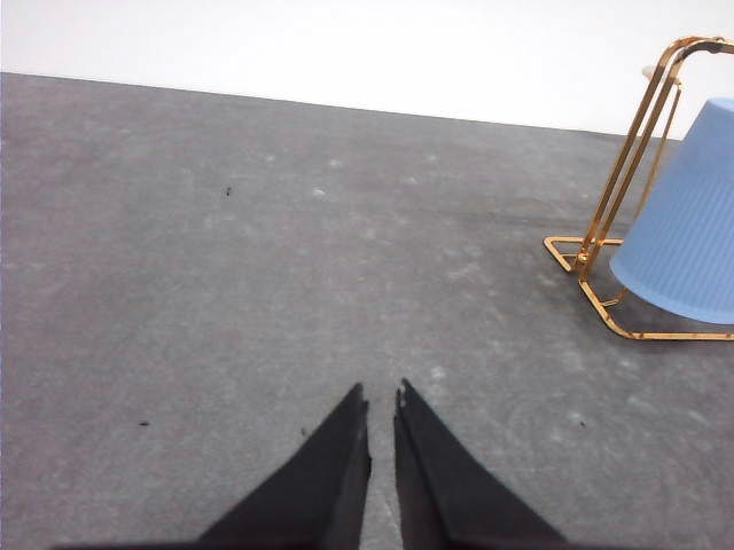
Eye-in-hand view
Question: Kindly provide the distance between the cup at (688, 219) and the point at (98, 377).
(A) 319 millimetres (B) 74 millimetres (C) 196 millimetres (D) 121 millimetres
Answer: A

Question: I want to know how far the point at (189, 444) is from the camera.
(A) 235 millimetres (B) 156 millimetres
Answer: A

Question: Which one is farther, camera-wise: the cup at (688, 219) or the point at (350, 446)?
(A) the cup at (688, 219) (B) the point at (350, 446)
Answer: A

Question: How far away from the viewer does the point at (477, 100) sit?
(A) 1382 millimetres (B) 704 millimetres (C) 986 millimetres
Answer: B

